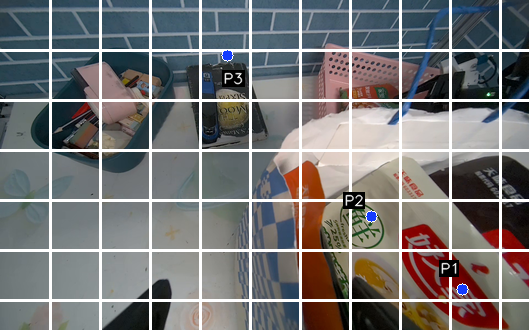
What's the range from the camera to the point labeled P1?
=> ~13.1 centimeters
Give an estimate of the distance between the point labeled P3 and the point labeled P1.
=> ~51.8 centimeters
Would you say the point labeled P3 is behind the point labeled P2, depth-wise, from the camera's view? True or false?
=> true
